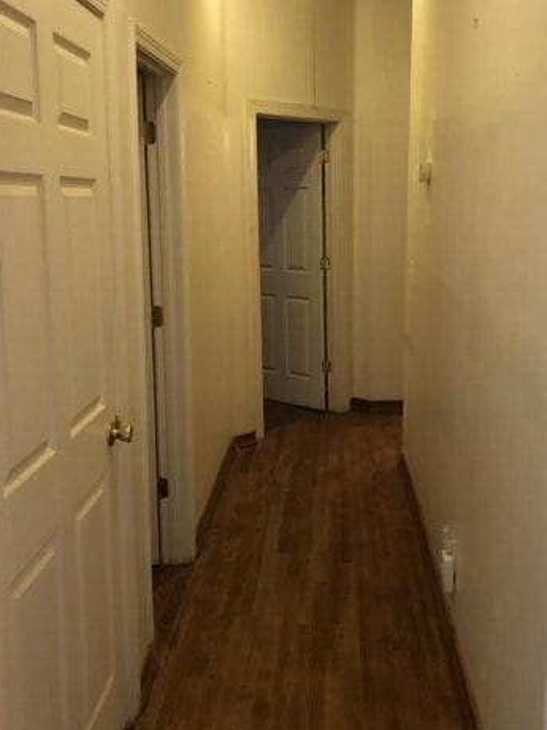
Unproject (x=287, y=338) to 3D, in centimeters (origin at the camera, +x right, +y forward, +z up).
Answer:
(10, 570, 19)

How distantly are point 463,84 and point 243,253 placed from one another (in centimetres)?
234

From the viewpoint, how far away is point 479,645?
7.35 feet

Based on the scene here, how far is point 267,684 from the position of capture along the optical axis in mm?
2549

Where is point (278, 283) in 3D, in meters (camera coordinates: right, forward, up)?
(0.03, 5.65, 0.58)

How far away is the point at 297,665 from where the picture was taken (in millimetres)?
2645

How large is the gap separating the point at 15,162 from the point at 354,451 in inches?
141

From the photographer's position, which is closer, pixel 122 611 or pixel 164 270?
pixel 122 611

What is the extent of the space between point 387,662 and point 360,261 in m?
3.22

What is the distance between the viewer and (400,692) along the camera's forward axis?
250 cm

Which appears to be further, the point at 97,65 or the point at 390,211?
the point at 390,211

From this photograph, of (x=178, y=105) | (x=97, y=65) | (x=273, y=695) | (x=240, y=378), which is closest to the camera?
(x=97, y=65)

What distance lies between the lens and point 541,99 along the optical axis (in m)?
1.54

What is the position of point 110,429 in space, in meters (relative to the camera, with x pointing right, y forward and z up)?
(-0.42, 2.10, -0.16)

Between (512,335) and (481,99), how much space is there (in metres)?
0.76

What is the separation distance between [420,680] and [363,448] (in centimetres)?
236

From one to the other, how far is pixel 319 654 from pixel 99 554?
3.29ft

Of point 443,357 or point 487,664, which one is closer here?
point 487,664

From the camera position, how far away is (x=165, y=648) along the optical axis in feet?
9.01

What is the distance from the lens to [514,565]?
1801 millimetres

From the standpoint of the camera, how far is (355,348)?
552cm

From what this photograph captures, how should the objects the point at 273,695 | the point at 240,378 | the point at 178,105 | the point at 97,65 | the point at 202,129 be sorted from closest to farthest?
the point at 97,65
the point at 273,695
the point at 178,105
the point at 202,129
the point at 240,378

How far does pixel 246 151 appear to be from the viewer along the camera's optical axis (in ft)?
15.0
